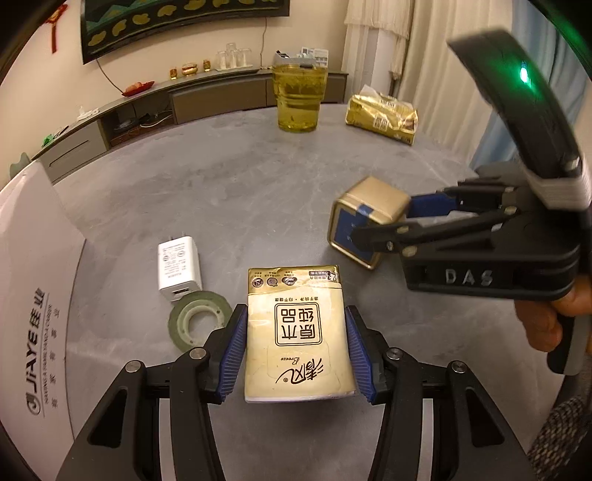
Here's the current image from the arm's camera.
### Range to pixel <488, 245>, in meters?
Its depth is about 0.068m.

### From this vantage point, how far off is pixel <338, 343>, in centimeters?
That's 10.5cm.

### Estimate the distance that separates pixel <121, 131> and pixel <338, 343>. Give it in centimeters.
168.8cm or so.

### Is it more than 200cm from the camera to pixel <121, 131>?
No.

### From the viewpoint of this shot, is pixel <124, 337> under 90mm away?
No.

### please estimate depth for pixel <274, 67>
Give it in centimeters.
Close to 26.9cm.

